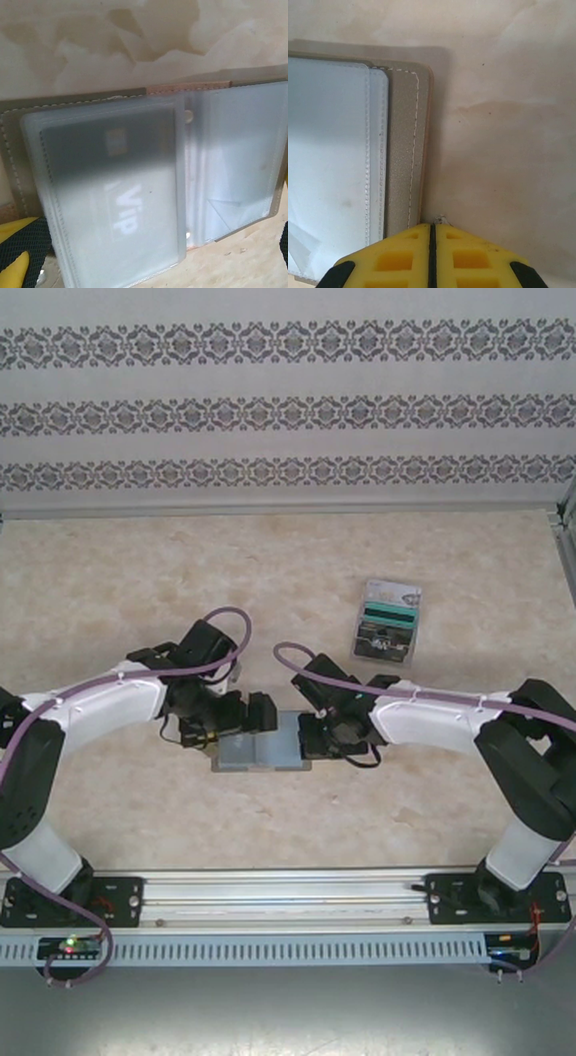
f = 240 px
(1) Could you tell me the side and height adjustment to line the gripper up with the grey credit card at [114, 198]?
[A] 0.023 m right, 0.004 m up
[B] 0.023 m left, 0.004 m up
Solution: B
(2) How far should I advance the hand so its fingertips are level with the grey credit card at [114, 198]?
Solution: 0.016 m
